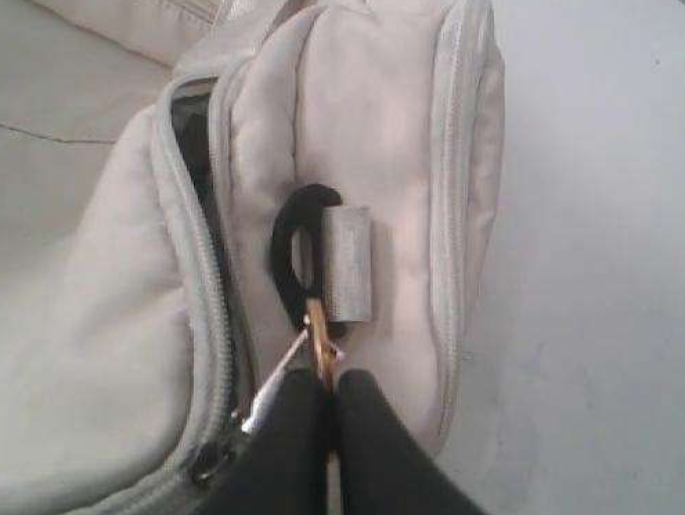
Checking: how far is the spot at pixel (469, 472) from my camera right now (centimetres)? 37.3 cm from the camera.
Looking at this photo, what's the depth of the spot at pixel (451, 96) (centimetres)? Close to 22.1 cm.
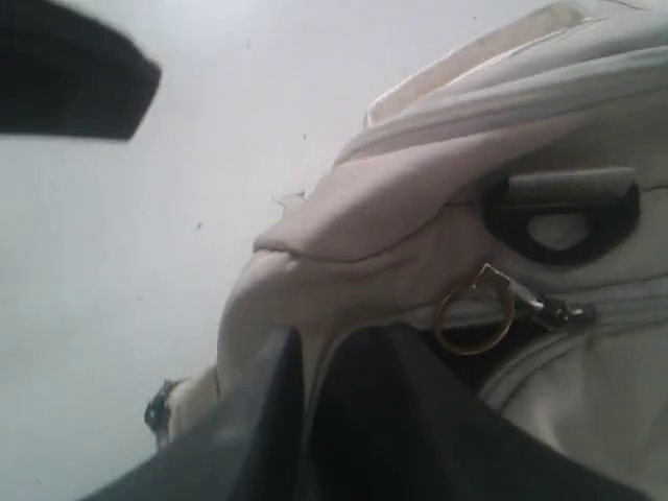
Checking: how far is the spot at pixel (524, 444) from my camera right now (centimetres)? 7.1 cm from the camera.
Looking at this photo, what's the depth of the spot at pixel (556, 176) (centimetres)? Close to 16.7 cm.
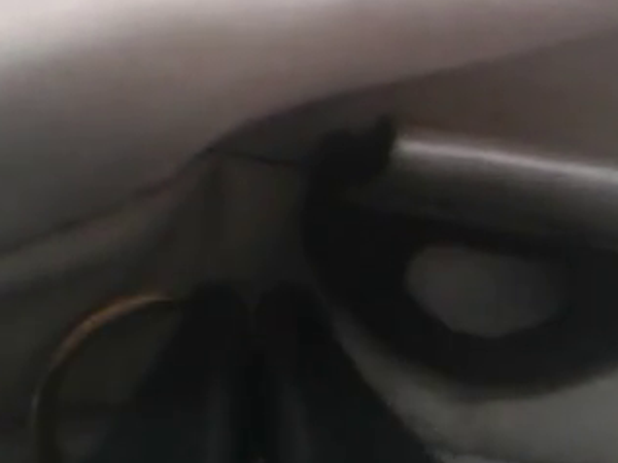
Checking: how far is the spot at pixel (78, 65) from my camera right now (centimetres)? 8.7 cm from the camera.
Looking at this photo, what's the depth of the spot at pixel (609, 203) (centimetres)? Close to 11.5 cm.
